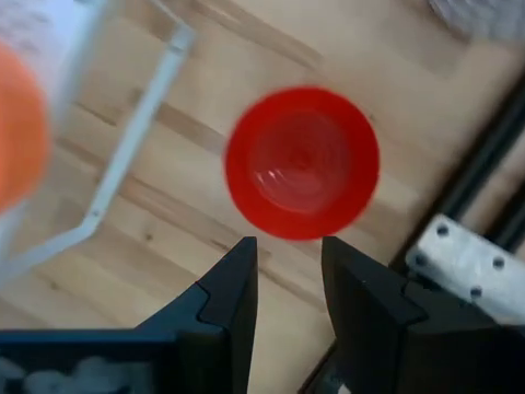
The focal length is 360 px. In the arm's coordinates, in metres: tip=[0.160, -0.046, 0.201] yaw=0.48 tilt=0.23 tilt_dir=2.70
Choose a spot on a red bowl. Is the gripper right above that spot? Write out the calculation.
Red bowl: at (301, 162)
Going straight down, the gripper lands at: (310, 175)
Error right in the picture ≈ -0.008 m
Error up in the picture ≈ 0.011 m
Picture right, in the arm's axes = (cos(yaw), sin(yaw)) = (cos(0.48), sin(0.48)) = (0.887, 0.462)
Picture up, in the arm's axes = (-sin(yaw), cos(yaw)) = (-0.462, 0.887)
Move = error right · picture right + error up · picture up = -0.008 · (0.887, 0.462) + 0.011 · (-0.462, 0.887) = (-0.012, 0.006) m
Target = tip + move = (0.160, -0.046) + (-0.012, 0.006) = (0.148, -0.040) m
Distance to move = √((-0.012)² + 0.006²) = 0.013 m
Lined up (within 0.02 m)? 0.013 < 0.02, so yes
